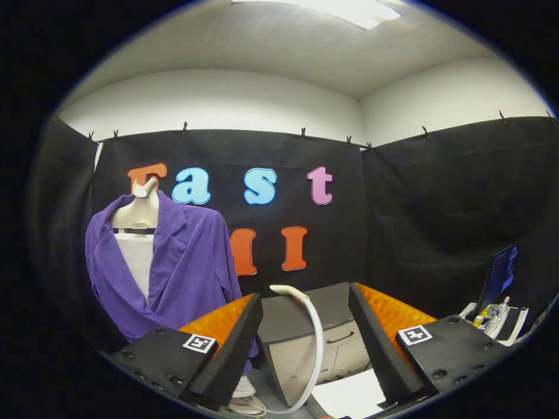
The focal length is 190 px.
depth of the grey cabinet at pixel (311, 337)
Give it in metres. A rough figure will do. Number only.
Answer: 0.45
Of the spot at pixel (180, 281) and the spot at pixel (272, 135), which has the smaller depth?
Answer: spot at pixel (180, 281)
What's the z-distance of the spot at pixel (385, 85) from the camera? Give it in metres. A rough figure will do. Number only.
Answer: 1.82
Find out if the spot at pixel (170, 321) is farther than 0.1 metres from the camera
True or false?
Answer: True
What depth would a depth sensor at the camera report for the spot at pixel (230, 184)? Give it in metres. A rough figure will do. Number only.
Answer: 1.11
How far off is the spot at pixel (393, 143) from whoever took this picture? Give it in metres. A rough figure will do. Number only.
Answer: 1.22
